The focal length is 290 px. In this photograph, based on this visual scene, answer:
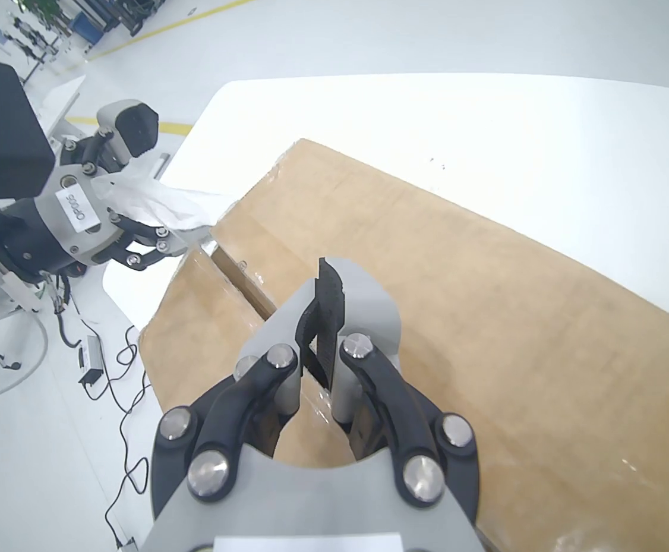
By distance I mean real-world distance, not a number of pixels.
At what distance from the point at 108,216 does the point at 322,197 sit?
0.17 meters

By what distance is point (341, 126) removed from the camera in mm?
472

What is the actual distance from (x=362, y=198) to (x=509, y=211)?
8.49 inches

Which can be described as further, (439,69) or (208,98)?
(208,98)

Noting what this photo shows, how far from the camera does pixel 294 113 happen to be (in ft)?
1.77

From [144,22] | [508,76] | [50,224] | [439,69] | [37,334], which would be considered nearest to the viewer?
[50,224]

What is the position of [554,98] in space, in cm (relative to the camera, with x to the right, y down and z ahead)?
(26.2, -21.2, 33.2)

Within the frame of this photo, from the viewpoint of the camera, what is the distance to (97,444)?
126.7cm

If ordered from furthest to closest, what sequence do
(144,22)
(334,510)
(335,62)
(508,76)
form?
1. (144,22)
2. (335,62)
3. (508,76)
4. (334,510)

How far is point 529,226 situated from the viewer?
29.9 cm

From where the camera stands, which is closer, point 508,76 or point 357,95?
point 508,76

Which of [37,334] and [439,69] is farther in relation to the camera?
[37,334]

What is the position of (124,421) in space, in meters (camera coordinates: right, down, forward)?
(-0.989, 0.684, 1.250)

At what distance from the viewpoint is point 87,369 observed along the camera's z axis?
1396mm

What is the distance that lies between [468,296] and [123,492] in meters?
1.66

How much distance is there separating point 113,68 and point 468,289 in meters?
5.16

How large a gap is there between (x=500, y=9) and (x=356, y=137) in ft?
4.72

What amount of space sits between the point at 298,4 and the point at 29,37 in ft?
17.37

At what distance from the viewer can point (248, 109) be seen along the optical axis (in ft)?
2.00

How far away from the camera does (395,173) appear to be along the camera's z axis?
0.40 metres

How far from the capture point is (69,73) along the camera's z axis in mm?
3912

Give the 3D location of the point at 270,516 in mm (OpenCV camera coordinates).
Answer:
(-12, 46, 51)

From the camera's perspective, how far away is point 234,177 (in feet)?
1.80
